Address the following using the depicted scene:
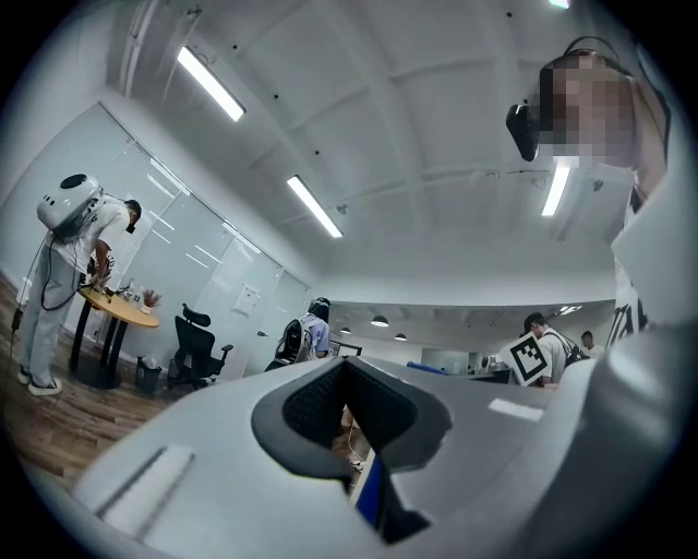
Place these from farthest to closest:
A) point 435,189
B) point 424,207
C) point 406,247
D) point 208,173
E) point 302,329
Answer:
point 406,247
point 424,207
point 435,189
point 208,173
point 302,329

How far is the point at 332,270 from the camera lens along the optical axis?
412.9 centimetres

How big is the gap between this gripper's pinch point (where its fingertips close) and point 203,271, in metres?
2.762

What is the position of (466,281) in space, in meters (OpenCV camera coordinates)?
(2.152, 0.091, 2.507)

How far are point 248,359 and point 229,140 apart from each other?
383.7 centimetres

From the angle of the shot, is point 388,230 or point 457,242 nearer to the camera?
point 457,242

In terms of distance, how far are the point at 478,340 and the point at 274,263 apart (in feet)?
21.091

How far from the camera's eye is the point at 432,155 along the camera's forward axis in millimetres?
1991

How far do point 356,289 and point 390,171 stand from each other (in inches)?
93.02

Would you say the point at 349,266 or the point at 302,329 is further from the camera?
the point at 349,266

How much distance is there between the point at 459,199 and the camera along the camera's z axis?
2.475m

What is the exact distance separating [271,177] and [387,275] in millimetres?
3041

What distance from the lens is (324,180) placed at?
2788 millimetres

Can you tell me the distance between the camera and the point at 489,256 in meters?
2.467

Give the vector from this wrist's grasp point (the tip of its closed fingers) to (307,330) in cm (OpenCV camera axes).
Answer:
(-35.7, 46.3, 139.1)

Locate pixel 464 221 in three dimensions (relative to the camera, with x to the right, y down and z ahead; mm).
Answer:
(2434, -1113, 2812)

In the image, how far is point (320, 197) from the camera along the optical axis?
3.081 m

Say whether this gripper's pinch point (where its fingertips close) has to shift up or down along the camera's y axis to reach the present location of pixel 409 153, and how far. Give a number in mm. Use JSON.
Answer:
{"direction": "up", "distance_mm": 1917}

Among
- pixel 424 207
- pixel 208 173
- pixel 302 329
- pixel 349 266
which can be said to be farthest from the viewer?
pixel 349 266

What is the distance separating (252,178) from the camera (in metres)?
2.567

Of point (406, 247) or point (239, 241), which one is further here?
point (406, 247)

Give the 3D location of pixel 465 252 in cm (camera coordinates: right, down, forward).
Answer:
(234.0, -44.9, 274.3)

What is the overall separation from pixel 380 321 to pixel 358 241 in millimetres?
2292

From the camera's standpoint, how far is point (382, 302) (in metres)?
3.084

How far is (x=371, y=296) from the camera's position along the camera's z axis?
326.8 cm

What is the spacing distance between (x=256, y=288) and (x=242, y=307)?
1.376 feet

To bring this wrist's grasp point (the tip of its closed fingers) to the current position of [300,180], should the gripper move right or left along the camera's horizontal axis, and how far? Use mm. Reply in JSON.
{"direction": "left", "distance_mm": 567}
